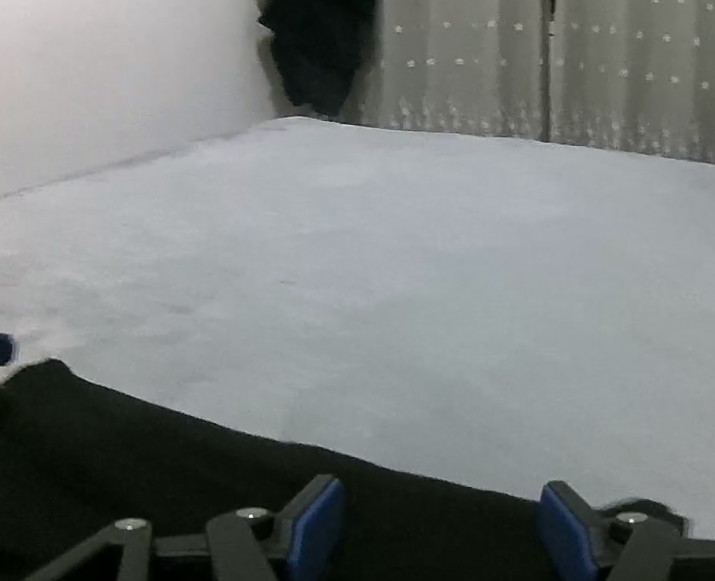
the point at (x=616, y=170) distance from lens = 98.8 centimeters
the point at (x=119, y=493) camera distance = 16.4 centimeters
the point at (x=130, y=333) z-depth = 38.9 centimeters
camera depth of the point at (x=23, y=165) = 165.1 centimeters
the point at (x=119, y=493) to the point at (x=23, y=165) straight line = 191.1 centimeters
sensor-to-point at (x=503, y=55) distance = 229.4 centimeters
